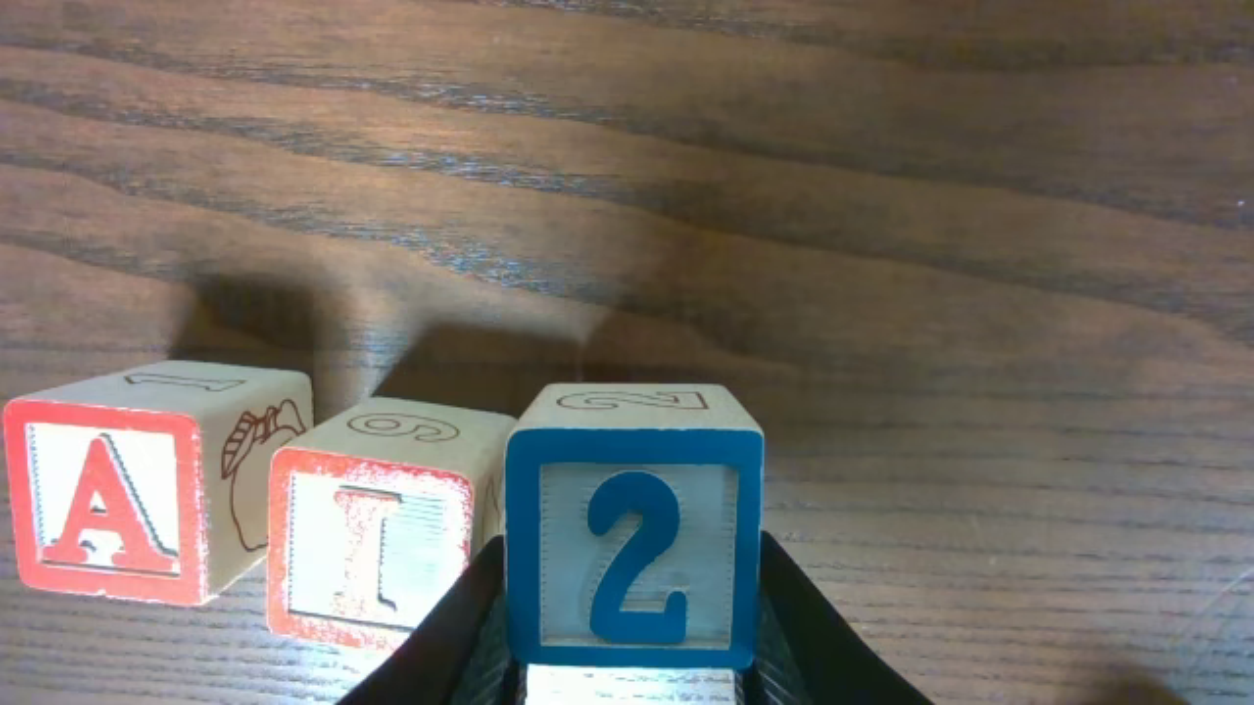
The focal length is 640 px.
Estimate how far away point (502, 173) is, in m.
0.110
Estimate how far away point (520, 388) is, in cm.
11.6
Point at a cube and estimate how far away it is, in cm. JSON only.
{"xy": [633, 457], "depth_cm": 7.8}
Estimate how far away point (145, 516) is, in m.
0.092
